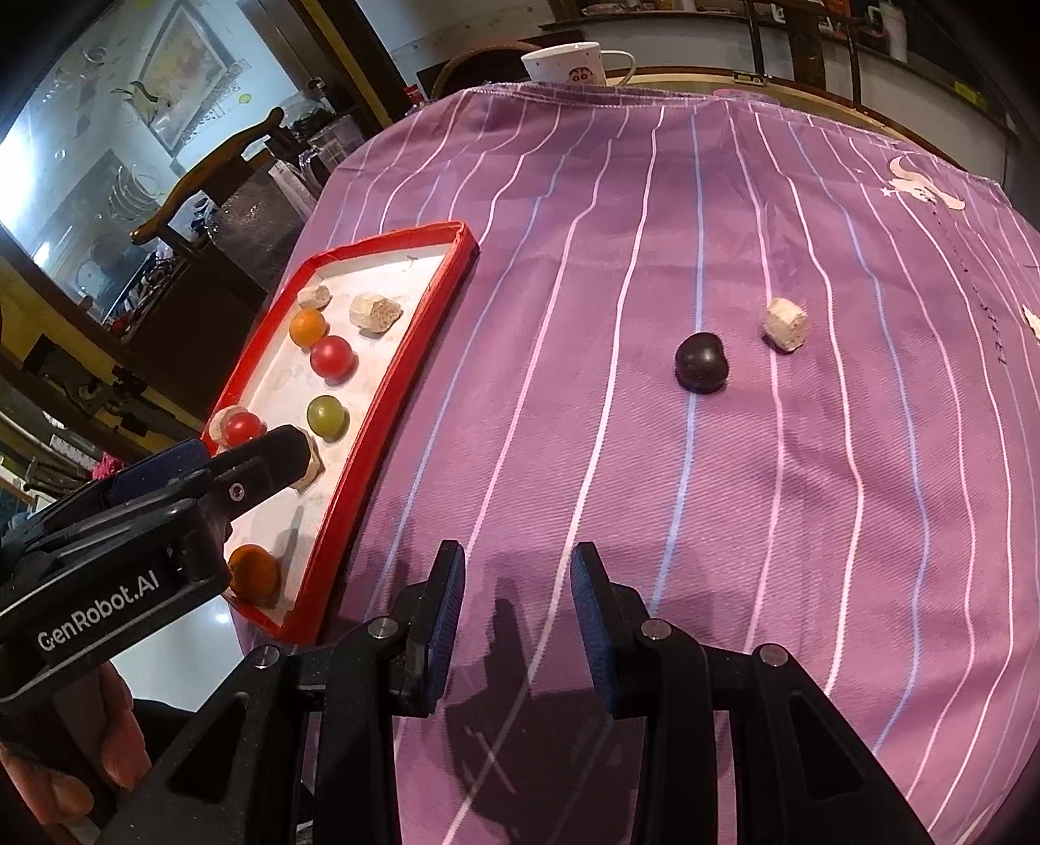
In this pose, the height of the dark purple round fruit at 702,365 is 2 cm.
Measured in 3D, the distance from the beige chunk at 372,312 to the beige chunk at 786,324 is 25 cm.
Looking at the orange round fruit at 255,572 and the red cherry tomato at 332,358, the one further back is the red cherry tomato.
